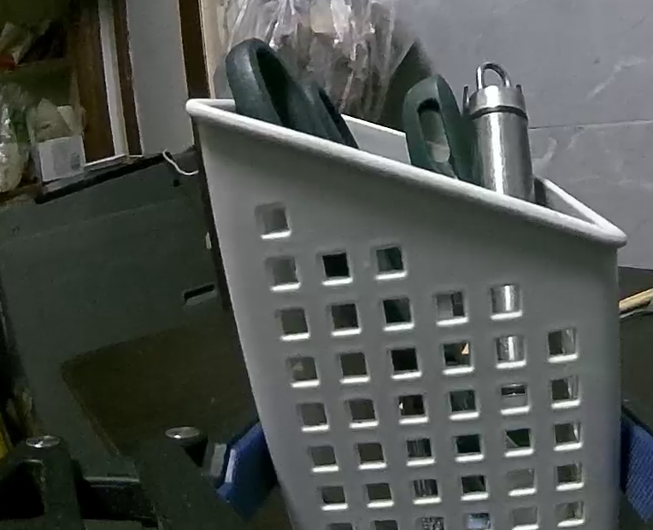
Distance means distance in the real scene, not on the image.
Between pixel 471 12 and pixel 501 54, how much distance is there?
0.065 m

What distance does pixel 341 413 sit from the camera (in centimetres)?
11.8

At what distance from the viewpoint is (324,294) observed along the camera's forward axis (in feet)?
0.370

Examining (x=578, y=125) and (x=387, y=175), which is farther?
(x=578, y=125)

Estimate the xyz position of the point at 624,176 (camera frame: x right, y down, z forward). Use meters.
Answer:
(0.282, -0.086, 0.560)

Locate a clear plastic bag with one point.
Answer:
(321, 3)

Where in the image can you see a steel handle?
(501, 140)

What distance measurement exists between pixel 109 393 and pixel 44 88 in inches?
66.64

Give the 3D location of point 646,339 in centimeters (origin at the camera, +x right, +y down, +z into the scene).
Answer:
(21.9, 5.3, 40.1)

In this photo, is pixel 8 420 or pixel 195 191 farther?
pixel 8 420

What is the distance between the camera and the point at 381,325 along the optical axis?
11.2 centimetres

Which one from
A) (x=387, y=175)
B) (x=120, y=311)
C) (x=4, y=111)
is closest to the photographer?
(x=387, y=175)

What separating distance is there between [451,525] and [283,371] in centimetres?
4.7

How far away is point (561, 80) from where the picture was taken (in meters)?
0.591

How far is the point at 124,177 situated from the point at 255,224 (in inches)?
45.32

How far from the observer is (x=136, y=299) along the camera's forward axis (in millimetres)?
1224

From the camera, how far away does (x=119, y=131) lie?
1.909 metres

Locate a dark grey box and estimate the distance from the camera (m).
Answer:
(99, 242), 1.166 m

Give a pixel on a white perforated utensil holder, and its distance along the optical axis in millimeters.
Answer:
[441,387], 113 millimeters

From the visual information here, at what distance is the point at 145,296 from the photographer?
1234 mm

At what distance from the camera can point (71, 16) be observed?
184.0 cm
